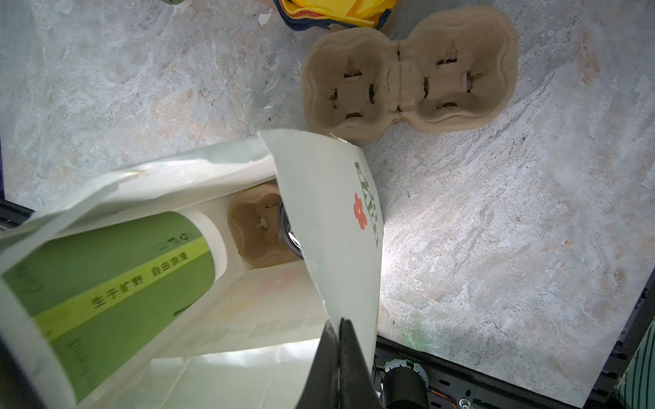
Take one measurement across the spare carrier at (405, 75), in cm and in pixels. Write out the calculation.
Real size ≈ 22.6 cm
Edge pixels: (302, 88), (517, 62)
Size in pixels = √((517 − 302)² + (88 − 62)²) = 217 px
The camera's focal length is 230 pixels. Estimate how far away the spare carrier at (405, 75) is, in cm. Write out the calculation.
Depth = focal length × real size ÷ size in pixels = 230 × 22.6 ÷ 217 = 24.0 cm
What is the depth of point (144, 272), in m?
0.139
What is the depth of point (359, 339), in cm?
8.2
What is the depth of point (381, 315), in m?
0.361
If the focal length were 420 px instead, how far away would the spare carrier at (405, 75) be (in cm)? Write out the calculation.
Depth = focal length × real size ÷ size in pixels = 420 × 22.6 ÷ 217 = 43.7 cm
